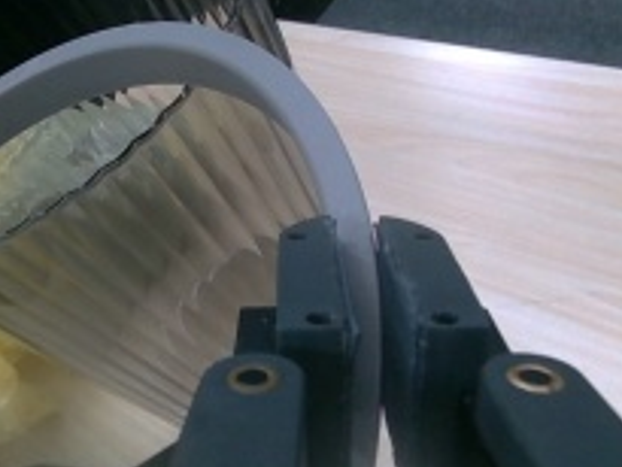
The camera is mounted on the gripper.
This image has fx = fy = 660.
the spot at pixel 490,265 vs the spot at pixel 329,98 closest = the spot at pixel 490,265
Distance (the spot at pixel 514,37, the spot at pixel 329,98) = 103.6 centimetres
nearest pick (the spot at pixel 128,377, the spot at pixel 562,338) = the spot at pixel 128,377
sensor-to-spot at pixel 517,231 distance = 43.1 centimetres
farther item, the spot at pixel 514,37 vs the spot at pixel 544,189 = the spot at pixel 514,37
distance the spot at pixel 562,338 to the spot at pixel 517,231 = 8.0 centimetres
